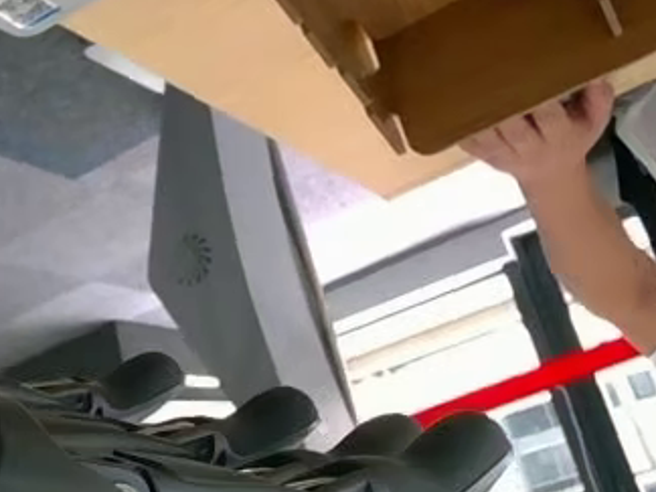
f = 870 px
- How long would a straight line from pixel 507,104 to pixel 484,59 be, in centimetres?
- 2.6 centimeters
- Estimate the camera's range to pixel 507,104. Report lengths in centimetres.
- 37.2 centimeters
- Where along the depth axis is pixel 646,19, counting from the camera, in centimetres?
- 35.6 centimeters
- depth from camera for pixel 531,3
Report lengths in centimetres.
- 38.3 centimeters
- How far is pixel 531,3 located from pixel 434,43, in centimetres?
- 4.6 centimeters
- How far from pixel 646,19 is pixel 555,17, in centimetres?
- 3.7 centimeters
- Quick one: depth of pixel 484,59, in centimetres?
- 38.5 centimeters
- distance camera pixel 434,43
Report lengths in centimetres.
- 40.0 centimeters
